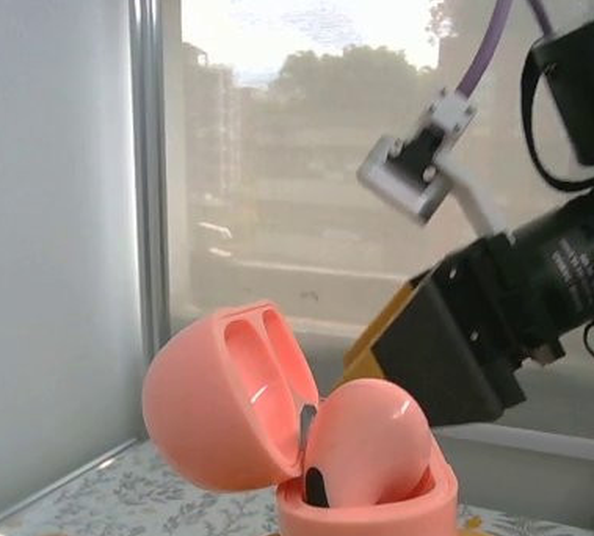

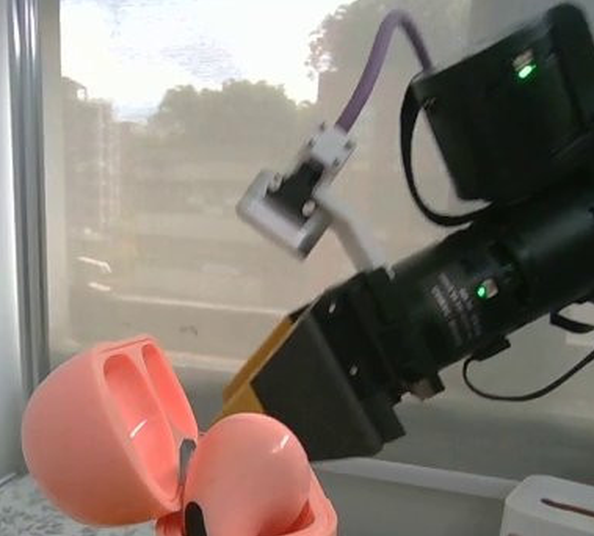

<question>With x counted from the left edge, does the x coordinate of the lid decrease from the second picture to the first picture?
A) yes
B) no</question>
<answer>B)</answer>
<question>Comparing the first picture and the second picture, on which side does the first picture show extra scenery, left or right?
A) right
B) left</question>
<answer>B)</answer>
